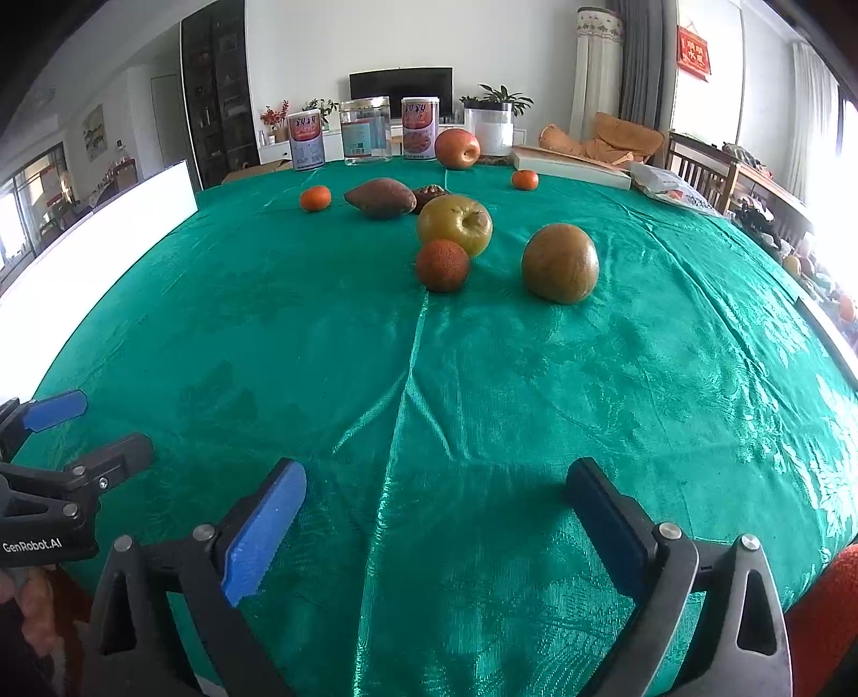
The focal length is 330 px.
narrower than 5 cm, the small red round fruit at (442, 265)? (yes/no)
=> yes
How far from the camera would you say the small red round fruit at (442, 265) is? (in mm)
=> ~184 mm
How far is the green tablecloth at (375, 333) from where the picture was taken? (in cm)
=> ~17.1 cm
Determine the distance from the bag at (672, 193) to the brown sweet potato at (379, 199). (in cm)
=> ~47.0 cm
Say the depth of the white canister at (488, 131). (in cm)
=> ~42.4 cm
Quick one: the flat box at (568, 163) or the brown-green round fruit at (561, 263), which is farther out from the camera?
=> the flat box
